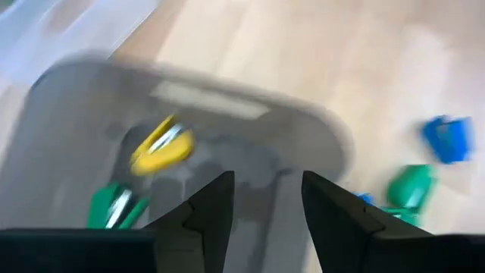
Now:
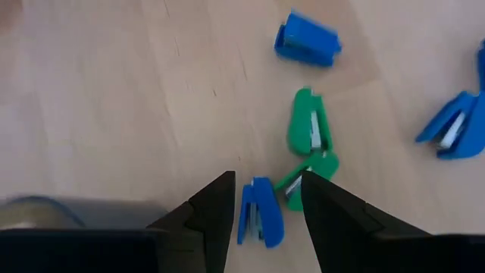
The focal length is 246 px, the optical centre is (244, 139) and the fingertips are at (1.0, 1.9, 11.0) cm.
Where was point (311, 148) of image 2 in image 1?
[405, 205]
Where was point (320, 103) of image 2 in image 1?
[430, 183]
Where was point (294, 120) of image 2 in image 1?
[402, 180]
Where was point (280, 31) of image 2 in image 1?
[435, 118]
